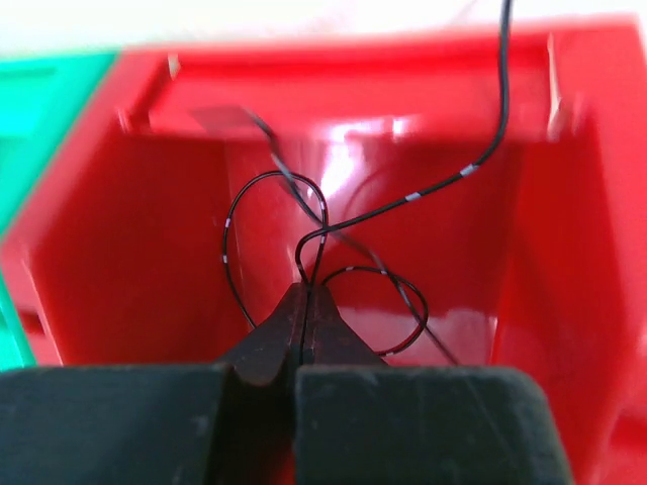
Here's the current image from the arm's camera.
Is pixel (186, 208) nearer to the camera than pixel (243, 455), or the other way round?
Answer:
Pretty sure it's pixel (243, 455).
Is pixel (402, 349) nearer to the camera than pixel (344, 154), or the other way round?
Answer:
Pretty sure it's pixel (344, 154).
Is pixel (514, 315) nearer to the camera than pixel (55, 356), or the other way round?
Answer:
Pretty sure it's pixel (55, 356).
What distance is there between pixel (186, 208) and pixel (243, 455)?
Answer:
That's roughly 0.101 m.
